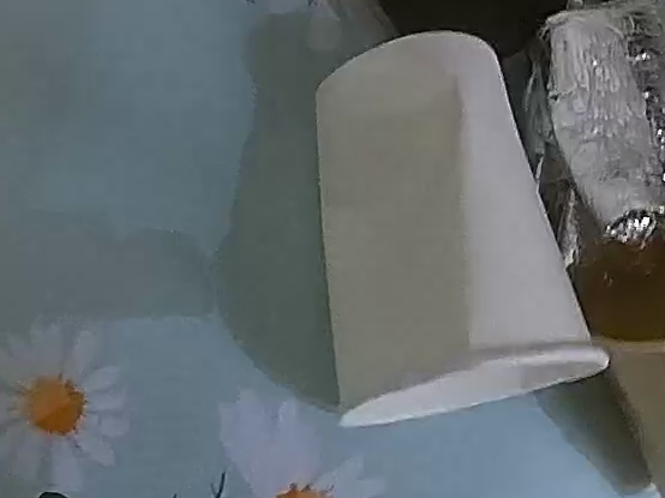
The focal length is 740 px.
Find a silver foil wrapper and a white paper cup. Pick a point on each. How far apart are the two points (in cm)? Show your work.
Silver foil wrapper: pixel (610, 141), depth: about 20.7 cm
White paper cup: pixel (450, 298), depth: about 15.7 cm
Gap in the image plane: about 6.8 cm
Depth gap = 20.7 - 15.7 = 5.0 cm
Straight-line distance = sqrt(gap in the image plane^2 + depth gap^2) = sqrt(6.8^2 + 5.0^2) = 8.4 cm
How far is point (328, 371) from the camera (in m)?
0.208
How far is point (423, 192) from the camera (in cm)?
17.0
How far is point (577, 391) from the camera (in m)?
0.246
